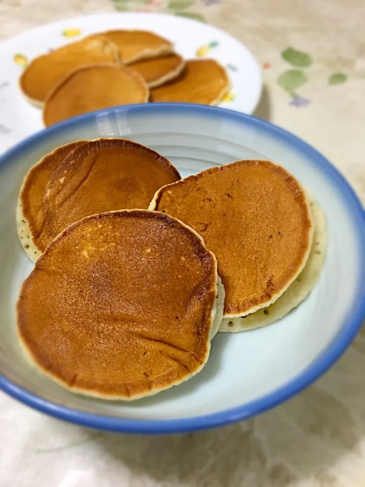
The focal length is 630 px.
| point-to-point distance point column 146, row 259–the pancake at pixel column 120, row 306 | 3 centimeters. |
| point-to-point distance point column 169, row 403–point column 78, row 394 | 4 centimeters. |
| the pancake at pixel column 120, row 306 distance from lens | 30 centimeters. |
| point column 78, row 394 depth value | 28 centimeters. |
